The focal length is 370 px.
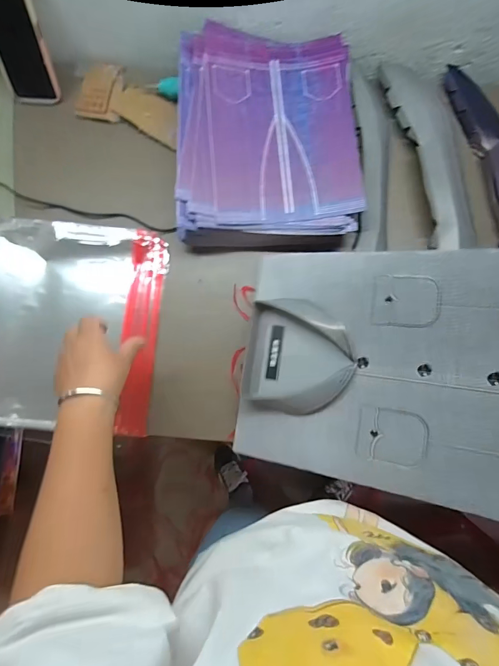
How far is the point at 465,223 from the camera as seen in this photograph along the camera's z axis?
0.528 meters

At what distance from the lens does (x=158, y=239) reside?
56.3cm

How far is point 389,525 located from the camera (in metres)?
0.409

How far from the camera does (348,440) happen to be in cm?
45.2

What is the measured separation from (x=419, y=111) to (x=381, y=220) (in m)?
0.177

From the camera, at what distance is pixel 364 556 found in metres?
0.298

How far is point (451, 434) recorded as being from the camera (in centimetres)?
40.9

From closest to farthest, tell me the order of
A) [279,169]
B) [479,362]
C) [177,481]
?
[479,362], [279,169], [177,481]

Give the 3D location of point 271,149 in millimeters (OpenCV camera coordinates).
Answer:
(32, -267, 537)

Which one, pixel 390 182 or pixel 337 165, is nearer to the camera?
pixel 337 165

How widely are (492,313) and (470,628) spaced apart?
308mm

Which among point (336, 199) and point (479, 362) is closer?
point (479, 362)

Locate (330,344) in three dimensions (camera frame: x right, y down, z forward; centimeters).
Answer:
(10.5, 1.5, 47.7)

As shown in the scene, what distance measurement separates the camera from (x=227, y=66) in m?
0.539

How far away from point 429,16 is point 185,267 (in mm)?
503

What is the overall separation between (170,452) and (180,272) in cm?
83.6

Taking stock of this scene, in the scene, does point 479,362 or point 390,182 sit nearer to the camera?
point 479,362

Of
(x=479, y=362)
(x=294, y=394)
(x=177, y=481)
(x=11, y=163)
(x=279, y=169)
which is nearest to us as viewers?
(x=479, y=362)

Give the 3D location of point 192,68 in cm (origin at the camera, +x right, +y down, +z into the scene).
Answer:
(-8.1, -37.8, 52.5)

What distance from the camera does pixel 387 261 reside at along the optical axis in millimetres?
462

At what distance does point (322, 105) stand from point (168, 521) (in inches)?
48.15

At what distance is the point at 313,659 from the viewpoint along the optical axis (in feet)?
0.637

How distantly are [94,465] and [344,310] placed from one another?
0.337 meters
